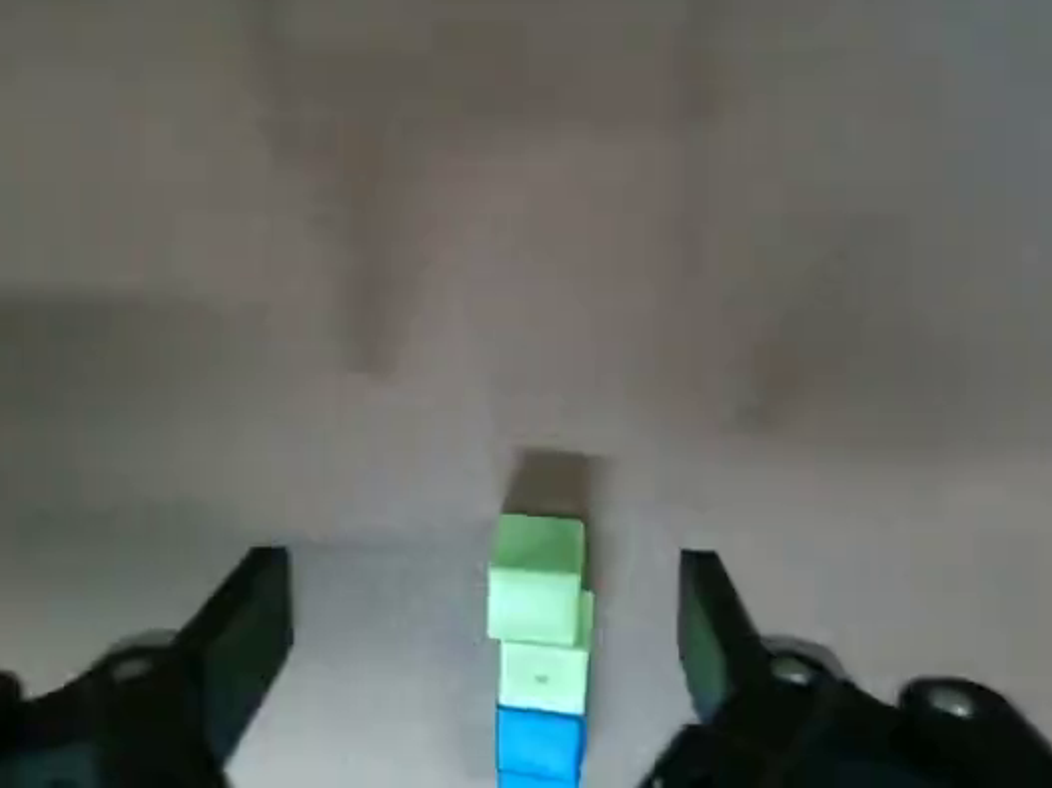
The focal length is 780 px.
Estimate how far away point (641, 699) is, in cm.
18.9
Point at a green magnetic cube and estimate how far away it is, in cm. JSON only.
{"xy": [537, 553], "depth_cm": 16.7}
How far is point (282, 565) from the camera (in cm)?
13.8
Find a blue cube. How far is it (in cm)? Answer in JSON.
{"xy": [537, 743], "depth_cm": 18.0}
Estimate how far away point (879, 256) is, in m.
0.147
